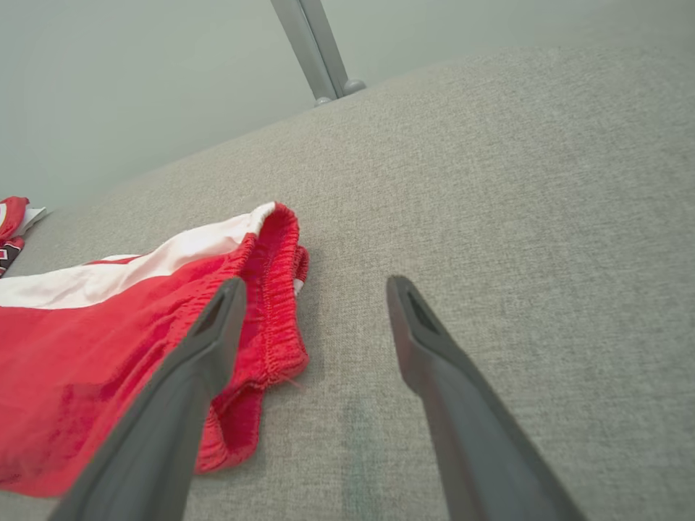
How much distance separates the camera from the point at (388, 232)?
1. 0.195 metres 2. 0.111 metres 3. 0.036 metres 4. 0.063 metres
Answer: 1
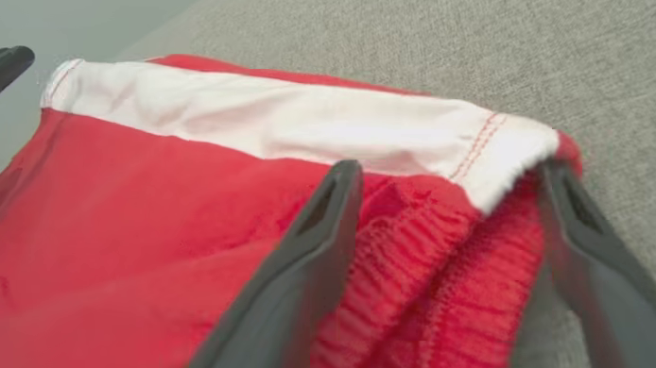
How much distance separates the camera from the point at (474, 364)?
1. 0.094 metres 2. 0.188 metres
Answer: 1
